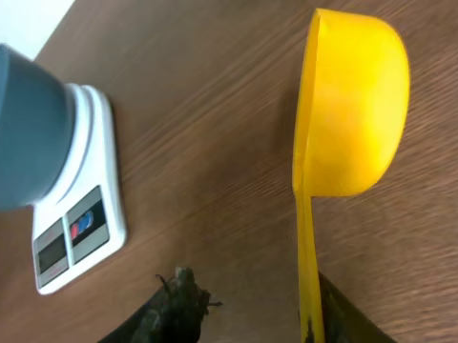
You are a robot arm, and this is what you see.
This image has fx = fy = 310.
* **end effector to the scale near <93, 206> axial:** 17.7cm.
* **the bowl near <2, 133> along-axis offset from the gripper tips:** 16.3cm.
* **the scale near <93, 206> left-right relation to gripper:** Left.
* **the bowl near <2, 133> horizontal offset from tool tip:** 20.2cm left.
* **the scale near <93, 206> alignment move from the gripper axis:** 15.1cm left / 8.0cm down.
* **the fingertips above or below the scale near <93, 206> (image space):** Below.
